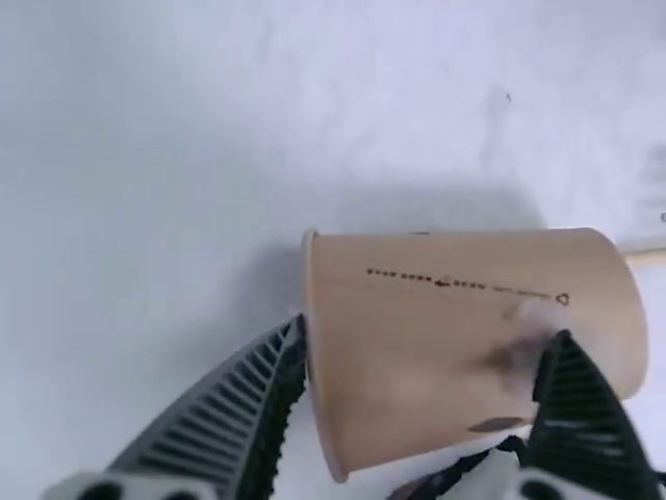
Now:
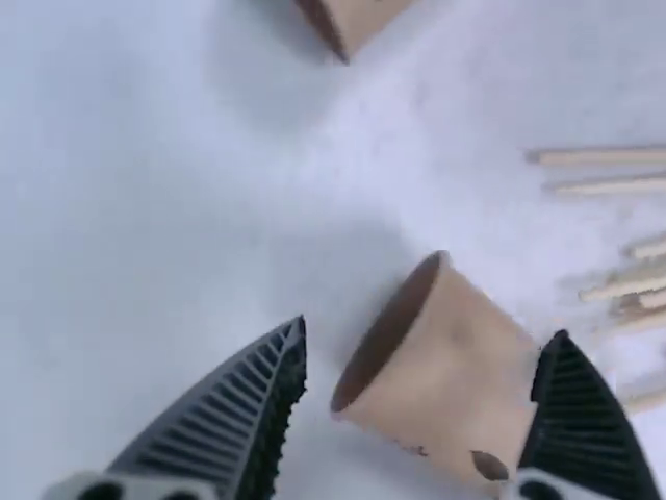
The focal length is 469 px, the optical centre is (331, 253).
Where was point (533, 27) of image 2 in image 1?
out of view
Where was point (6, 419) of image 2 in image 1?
out of view
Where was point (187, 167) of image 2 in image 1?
out of view
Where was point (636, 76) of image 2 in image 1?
out of view
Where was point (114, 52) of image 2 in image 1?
out of view
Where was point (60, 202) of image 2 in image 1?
out of view
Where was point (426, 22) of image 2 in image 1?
out of view
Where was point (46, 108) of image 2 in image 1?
out of view
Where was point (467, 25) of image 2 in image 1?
out of view
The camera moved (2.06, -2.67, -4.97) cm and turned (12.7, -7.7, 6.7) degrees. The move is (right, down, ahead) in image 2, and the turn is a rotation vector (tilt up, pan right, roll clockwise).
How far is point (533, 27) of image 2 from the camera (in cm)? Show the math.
Same point in image 1: out of view, so can't triangulate
Estimated depth: about 18.4 cm
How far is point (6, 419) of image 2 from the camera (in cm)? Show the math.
Same point in image 1: out of view, so can't triangulate
Estimated depth: about 26.2 cm
